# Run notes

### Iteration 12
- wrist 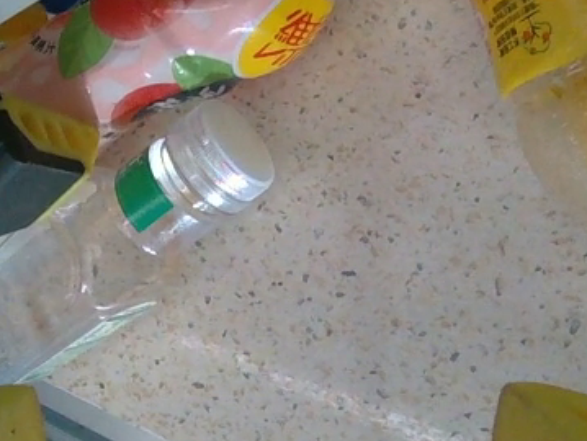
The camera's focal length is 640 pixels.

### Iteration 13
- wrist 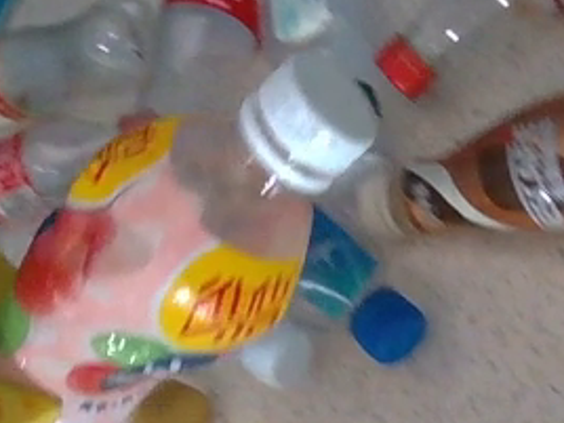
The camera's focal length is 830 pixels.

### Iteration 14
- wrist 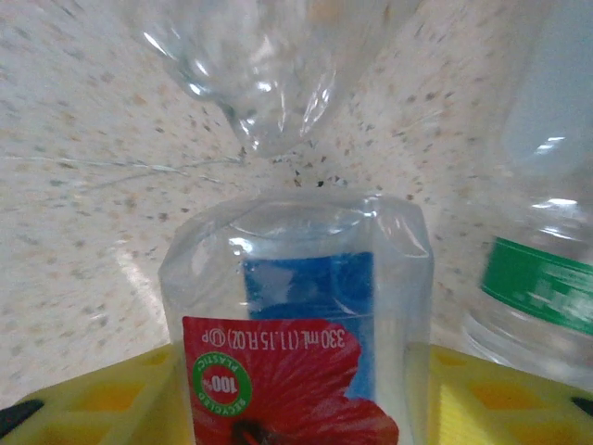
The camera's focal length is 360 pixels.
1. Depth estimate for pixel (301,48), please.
13.4 centimeters.
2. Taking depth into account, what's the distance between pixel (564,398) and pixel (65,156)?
16.8 centimeters.
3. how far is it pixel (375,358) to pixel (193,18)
13.2 centimeters.
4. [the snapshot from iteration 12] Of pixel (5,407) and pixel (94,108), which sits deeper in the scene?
Pixel (94,108).
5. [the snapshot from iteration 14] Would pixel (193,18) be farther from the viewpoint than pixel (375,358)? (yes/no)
Yes.
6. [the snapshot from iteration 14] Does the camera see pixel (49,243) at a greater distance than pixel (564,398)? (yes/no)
Yes.
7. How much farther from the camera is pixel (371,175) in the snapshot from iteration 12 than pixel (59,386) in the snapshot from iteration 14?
17.5 centimeters.
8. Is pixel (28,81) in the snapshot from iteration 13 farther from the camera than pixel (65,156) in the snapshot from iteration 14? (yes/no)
Yes.
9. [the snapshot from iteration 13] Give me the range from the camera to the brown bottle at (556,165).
32.6 centimeters.
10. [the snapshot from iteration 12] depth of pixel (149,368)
28.9 centimeters.
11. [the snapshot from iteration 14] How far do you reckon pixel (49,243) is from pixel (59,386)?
9.8 centimeters.
